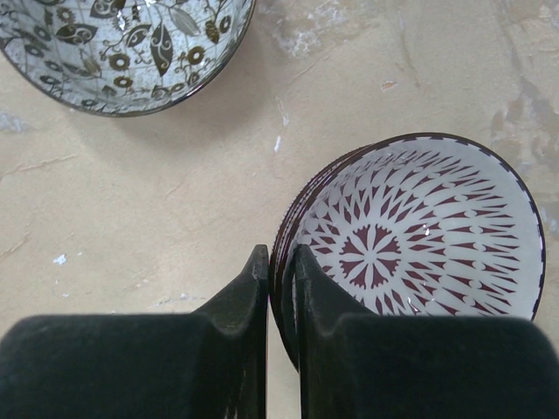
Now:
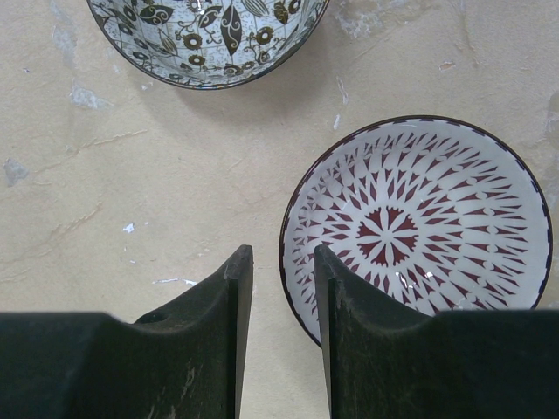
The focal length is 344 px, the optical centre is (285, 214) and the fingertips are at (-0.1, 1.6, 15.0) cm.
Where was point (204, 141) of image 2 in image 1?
[139, 166]
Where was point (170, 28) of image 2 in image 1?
[94, 48]
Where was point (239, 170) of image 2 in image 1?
[177, 196]
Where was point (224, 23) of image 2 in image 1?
[153, 42]
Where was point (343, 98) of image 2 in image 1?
[283, 119]
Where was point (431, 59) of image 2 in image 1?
[373, 78]
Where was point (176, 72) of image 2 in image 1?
[92, 98]
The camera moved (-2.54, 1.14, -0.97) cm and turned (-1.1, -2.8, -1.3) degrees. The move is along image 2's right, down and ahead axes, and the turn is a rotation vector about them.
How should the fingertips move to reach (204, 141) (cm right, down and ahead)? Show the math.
Match in image 1: (139, 166)
Lens distortion: small
Corrected for the turn = (139, 166) rotated by (1.1, 2.8, 1.3) degrees = (159, 157)
Parallax in x = 159 - 204 = -45 px
Pixels from centre = 159 - 285 = -126 px
Depth = (focal length * move right - pixels from centre * move ahead) / parallax = (344 * (-2.54) - (-126) * (-0.97)) / (-45) = (-873.76 - 122.22) / (-45) = -995.98 / (-45) = 22.1 cm
Right of the camera = (x - centre x) * depth / focal length = (204 - 285) * 22.1 / 344 = -5.2 cm
Down from the camera = (y - centre y) * depth / focal length = (141 - 214) * 22.1 / 344 = -4.7 cm
From the fingertips = (right, down, depth) - fingertips = (-5.2, -4.7, 22.1) - (-0.1, 1.6, 15.0) = (-5.1, -6.3, 7.1) cm
Between the fingers? no
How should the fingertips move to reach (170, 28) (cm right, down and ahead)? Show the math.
Match in image 1: (94, 48)
Lens distortion: small
Corrected for the turn = (94, 48) rotated by (1.1, 2.8, 1.3) degrees = (118, 40)
Parallax in x = 118 - 170 = -52 px
Pixels from centre = 118 - 285 = -167 px
Depth = (focal length * move right - pixels from centre * move ahead) / parallax = (344 * (-2.54) - (-167) * (-0.97)) / (-52) = (-873.76 - 161.99) / (-52) = -1035.75 / (-52) = 19.9 cm
Right of the camera ≈ -6.8 cm
Down from the camera ≈ -10.9 cm
From the fingertips = (right, down, depth) - fingertips = (-6.8, -10.9, 19.9) - (-0.1, 1.6, 15.0) = (-6.7, -12.5, 4.9) cm
Between the fingers? no
